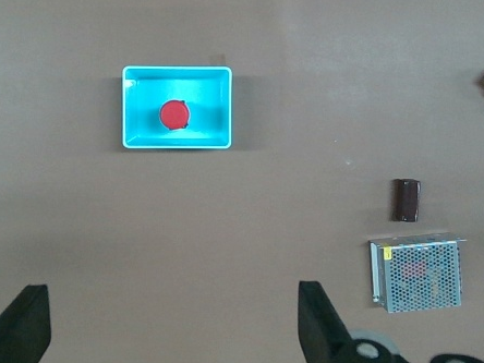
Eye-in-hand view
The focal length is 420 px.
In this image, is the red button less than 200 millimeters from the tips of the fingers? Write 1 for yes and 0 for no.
0
